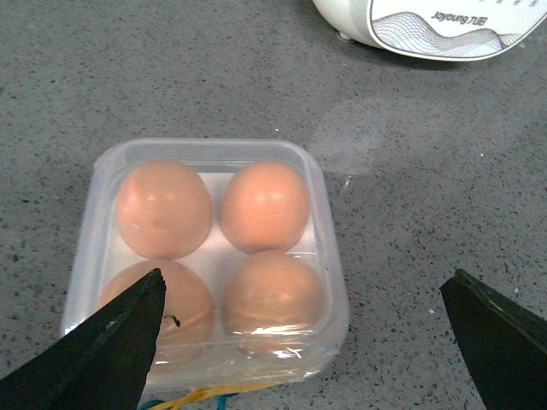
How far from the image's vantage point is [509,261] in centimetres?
21.1

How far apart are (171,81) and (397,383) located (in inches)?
9.27

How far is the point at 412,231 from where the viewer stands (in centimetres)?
21.1

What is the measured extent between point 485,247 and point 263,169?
0.532 feet

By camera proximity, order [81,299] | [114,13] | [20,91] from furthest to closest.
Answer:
[114,13], [20,91], [81,299]

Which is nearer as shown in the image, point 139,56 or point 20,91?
point 20,91

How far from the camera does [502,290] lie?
0.654 ft

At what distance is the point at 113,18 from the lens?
0.895 feet

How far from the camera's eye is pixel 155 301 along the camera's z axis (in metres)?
0.09

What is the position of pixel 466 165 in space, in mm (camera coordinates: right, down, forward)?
(144, -33, 252)

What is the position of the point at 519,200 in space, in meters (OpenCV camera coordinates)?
(0.176, -0.007, 0.242)

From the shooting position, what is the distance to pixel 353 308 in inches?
7.05

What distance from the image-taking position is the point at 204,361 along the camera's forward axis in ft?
0.40

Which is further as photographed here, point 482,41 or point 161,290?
point 482,41

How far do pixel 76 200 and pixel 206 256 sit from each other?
0.09 meters

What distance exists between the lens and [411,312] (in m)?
0.18

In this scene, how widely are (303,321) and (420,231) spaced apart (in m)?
0.12

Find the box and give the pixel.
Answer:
(331, 257)
